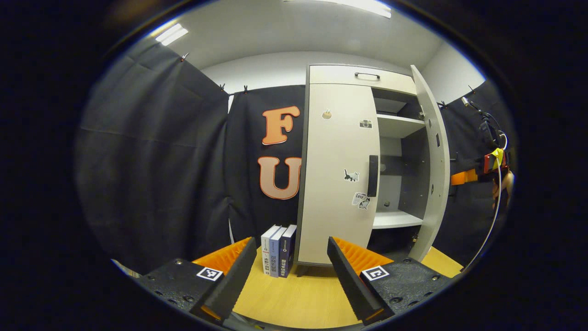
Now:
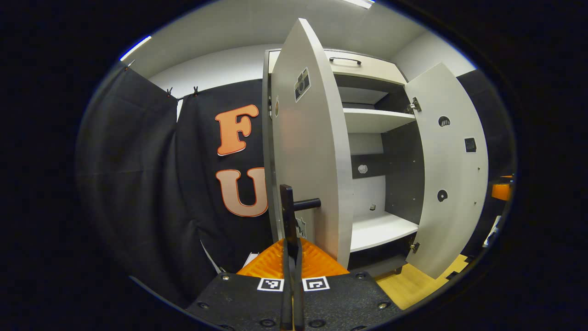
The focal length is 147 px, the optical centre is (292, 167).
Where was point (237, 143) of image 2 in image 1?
[279, 136]
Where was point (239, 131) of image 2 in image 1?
[282, 127]
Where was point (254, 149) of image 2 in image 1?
[293, 142]
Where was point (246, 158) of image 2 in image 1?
[285, 149]
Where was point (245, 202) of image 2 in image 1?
[278, 185]
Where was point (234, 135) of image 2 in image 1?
[278, 130]
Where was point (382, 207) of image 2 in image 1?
[396, 205]
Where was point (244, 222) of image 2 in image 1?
[272, 205]
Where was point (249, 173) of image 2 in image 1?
[286, 161]
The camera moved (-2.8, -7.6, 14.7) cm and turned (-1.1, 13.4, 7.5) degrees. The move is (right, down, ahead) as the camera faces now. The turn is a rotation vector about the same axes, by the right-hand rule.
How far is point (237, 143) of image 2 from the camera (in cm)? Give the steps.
Same point in image 1: (279, 136)
Lens distortion: small
With the camera's turn undone = (279, 136) rotated by (1.1, -13.4, -7.5) degrees = (238, 136)
Shift in y = 136 − 143 = -7 px, too small to triangulate
Depth by eye ≈ 78.3 cm
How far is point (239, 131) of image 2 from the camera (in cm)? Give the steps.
Same point in image 1: (282, 127)
Lens distortion: too large to triangulate
Depth by eye ≈ 78.7 cm
